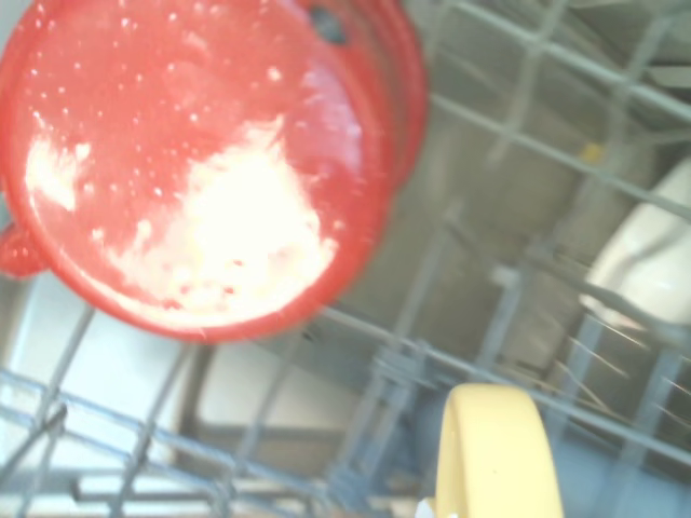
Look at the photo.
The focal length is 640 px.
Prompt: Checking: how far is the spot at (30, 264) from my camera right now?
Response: The distance between the lens and the spot at (30, 264) is 15.6cm.

